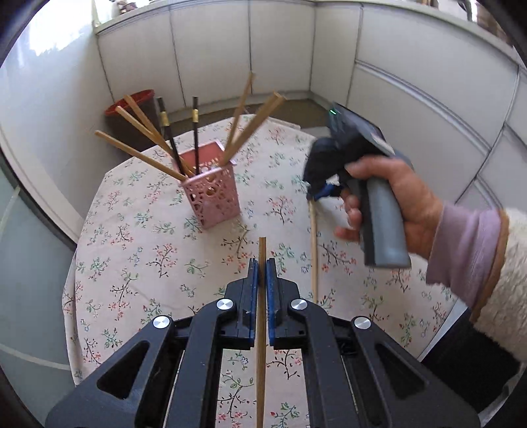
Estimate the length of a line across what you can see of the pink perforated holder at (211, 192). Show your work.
True size ≈ 6.8 cm
Edges: (187, 196), (233, 173)
Size in the image = √((233 − 187)² + (196 − 173)²) = 51 px
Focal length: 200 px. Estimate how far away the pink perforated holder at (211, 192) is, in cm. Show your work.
Distance = focal length × true size / size in the image = 200 × 6.8 / 51 = 26.7 cm
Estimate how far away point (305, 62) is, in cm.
97.5
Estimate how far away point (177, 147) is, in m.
0.430
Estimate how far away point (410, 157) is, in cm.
65.0
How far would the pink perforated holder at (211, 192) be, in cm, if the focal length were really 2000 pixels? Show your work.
Distance = focal length × true size / size in the image = 2000 × 6.8 / 51 = 266.7 cm
